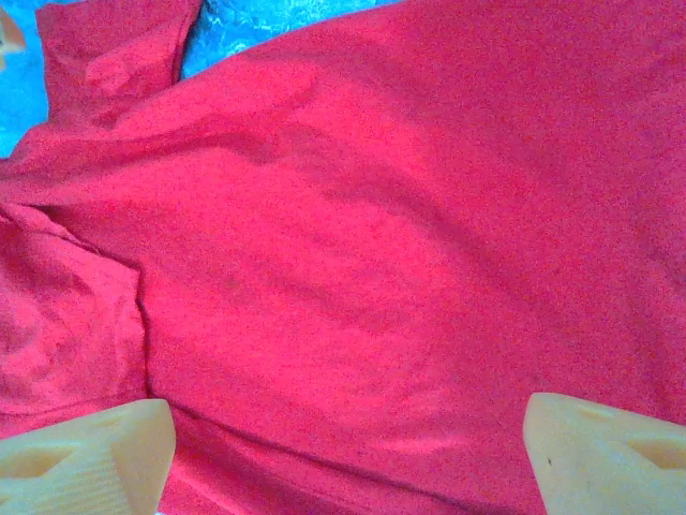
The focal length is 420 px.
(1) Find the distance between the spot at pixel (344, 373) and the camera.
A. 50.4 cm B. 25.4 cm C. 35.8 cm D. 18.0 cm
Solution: B
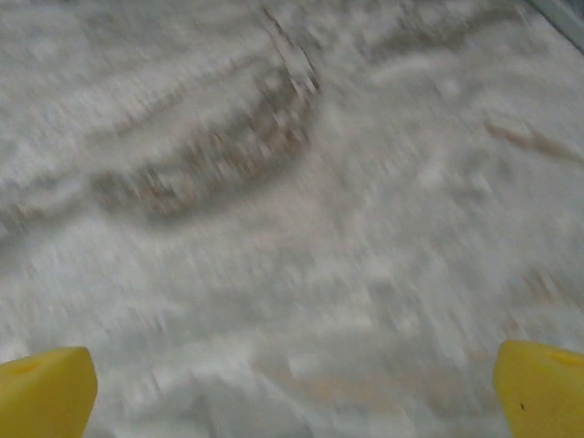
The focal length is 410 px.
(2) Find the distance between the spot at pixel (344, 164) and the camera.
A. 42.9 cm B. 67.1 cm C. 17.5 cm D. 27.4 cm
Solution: C
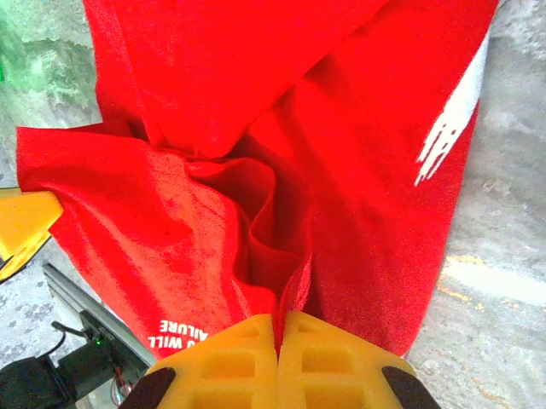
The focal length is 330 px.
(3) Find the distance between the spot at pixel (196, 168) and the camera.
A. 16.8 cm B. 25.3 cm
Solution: A
